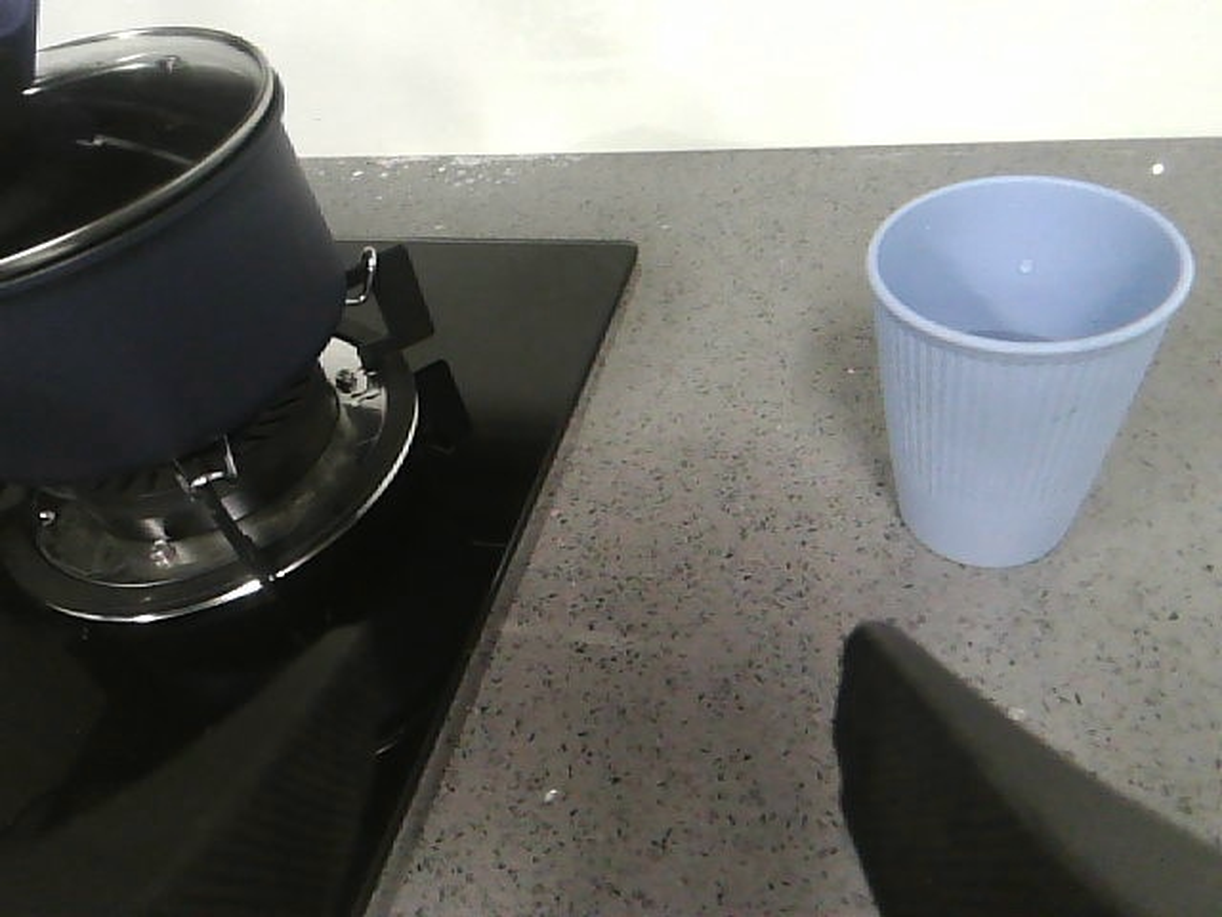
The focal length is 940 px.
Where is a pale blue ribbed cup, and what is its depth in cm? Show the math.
Pixel: (1028, 291)
Edge pixels: (904, 518), (1072, 182)
Size in pixels = √((1072 - 904)² + (518 - 182)²) = 376 px
True size ≈ 11.6 cm
Distance = focal length · true size / size in pixels = 940 · 11.6 / 376 = 29.0 cm
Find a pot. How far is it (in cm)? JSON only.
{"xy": [172, 272], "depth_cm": 28.4}
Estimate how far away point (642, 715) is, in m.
0.298
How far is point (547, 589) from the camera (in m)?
0.340
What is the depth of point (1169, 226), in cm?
25.5
